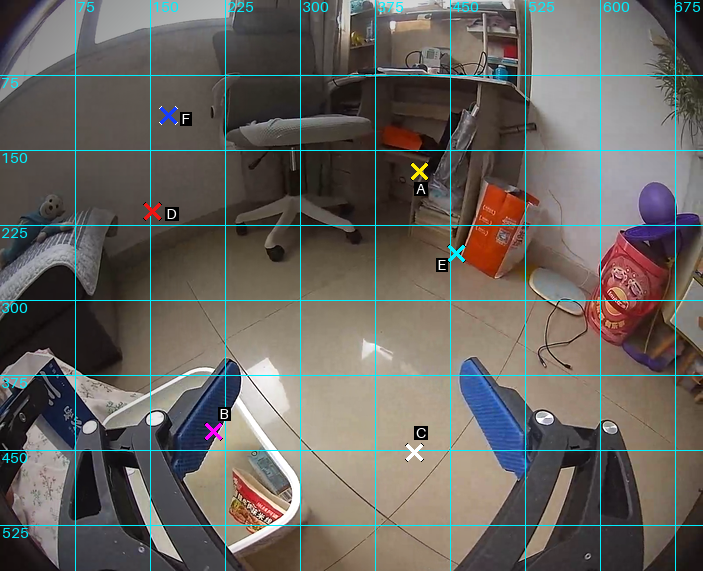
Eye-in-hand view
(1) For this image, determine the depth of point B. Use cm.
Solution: 7.8
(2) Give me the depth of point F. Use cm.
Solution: 78.7
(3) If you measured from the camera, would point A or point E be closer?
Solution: point E
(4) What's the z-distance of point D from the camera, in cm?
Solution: 95.4
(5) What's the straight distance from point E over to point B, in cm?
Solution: 108.4
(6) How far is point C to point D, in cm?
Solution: 132.6
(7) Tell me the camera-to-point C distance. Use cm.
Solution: 45.7
